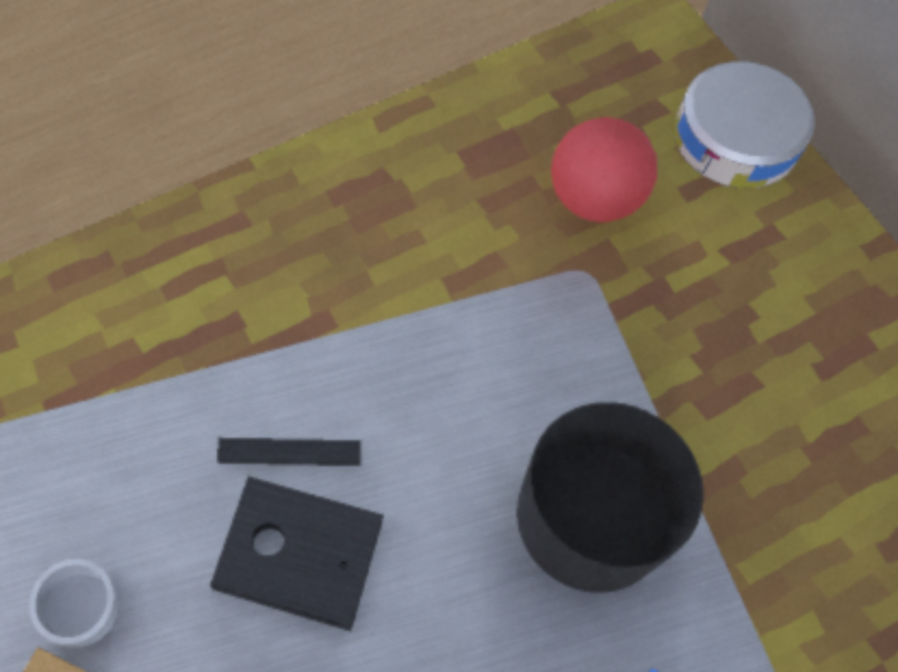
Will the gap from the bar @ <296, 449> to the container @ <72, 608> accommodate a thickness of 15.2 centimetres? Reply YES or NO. NO
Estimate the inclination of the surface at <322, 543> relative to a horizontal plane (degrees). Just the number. 0
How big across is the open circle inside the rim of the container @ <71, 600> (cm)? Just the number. 3.9
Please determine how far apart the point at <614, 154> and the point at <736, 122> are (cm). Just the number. 10.7
